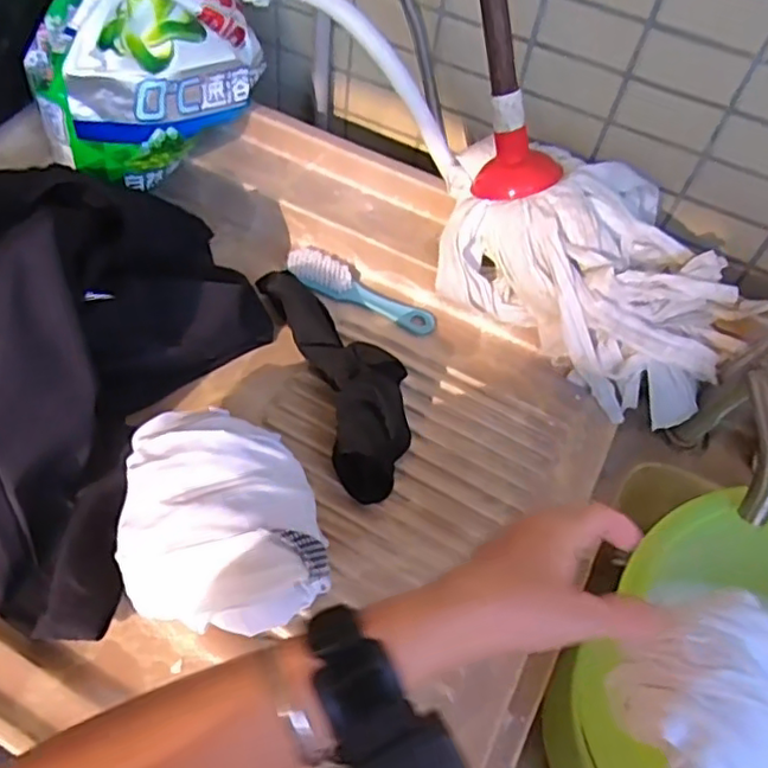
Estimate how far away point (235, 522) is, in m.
0.450
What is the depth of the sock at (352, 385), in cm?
60.7
